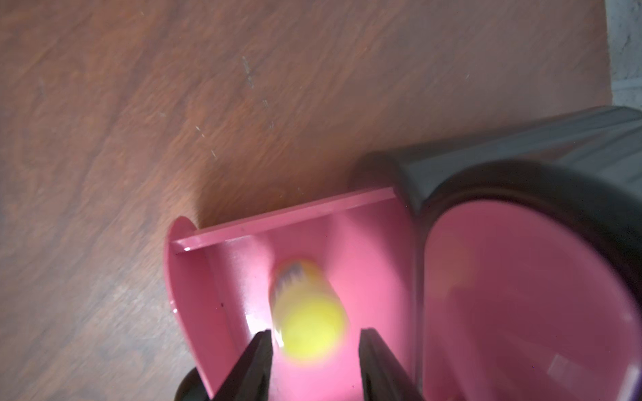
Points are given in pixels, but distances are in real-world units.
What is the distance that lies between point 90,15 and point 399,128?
0.16m

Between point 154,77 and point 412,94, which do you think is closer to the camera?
point 154,77

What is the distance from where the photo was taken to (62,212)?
9.9 centimetres

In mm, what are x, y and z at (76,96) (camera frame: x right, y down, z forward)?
(-100, -40, 93)

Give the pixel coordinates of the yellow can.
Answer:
(306,316)

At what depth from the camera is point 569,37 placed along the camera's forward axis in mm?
190

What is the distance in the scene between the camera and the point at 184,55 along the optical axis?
0.338 ft

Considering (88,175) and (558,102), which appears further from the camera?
(558,102)

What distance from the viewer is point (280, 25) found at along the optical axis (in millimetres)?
114

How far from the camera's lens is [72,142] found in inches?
3.77

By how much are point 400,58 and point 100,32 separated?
0.15m

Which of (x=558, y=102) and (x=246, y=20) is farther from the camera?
(x=558, y=102)

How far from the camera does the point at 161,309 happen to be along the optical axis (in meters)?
0.12

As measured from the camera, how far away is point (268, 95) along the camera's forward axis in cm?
11.9

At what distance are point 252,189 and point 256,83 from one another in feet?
0.17

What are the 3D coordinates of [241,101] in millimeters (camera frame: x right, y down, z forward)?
(-40, -46, 115)

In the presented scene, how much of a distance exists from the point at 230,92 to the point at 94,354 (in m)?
0.15

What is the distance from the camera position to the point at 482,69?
0.542ft
